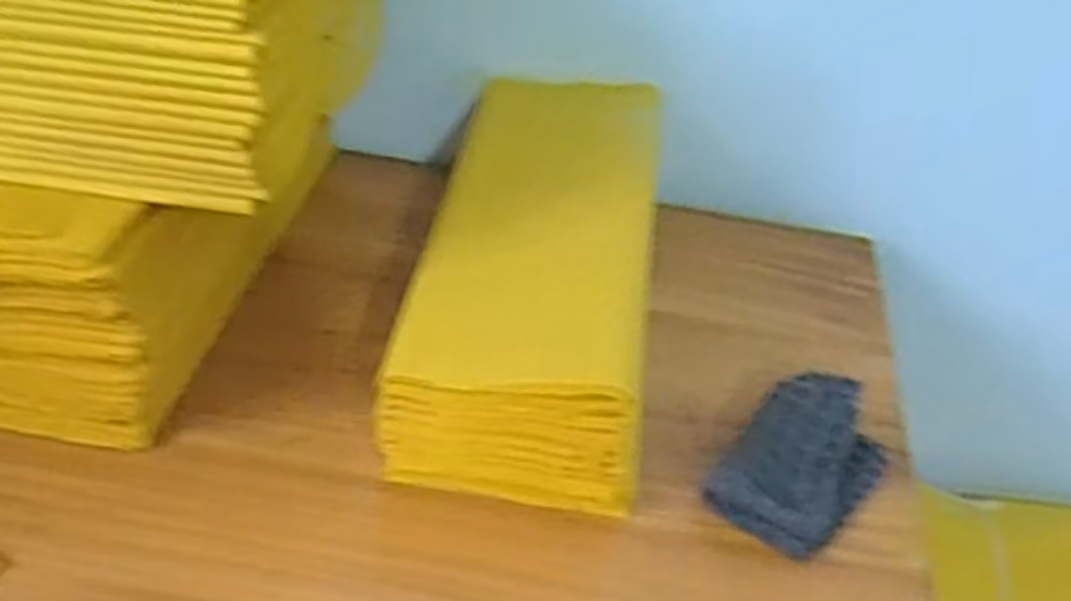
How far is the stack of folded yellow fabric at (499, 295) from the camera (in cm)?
64.9
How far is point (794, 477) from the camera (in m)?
0.553
